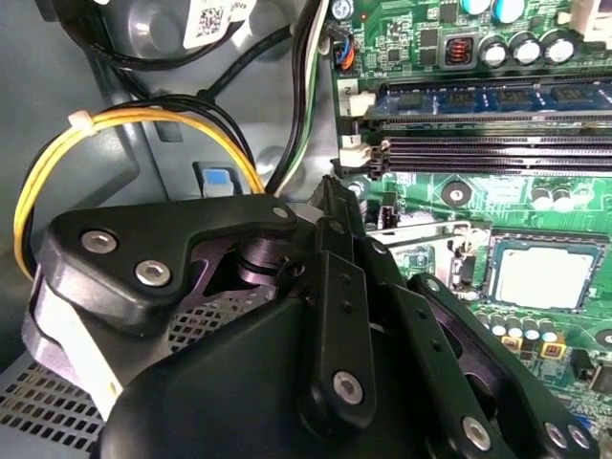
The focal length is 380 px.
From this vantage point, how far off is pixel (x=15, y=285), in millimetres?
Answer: About 144 mm.
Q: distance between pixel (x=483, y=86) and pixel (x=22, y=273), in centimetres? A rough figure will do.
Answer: About 18 cm.
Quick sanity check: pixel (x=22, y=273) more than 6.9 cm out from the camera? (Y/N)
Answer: Y.
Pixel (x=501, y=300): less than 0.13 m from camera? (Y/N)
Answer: N.
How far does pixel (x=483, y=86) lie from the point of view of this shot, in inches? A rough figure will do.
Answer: About 5 in.
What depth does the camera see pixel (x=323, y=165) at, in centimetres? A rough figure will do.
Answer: About 18 cm.
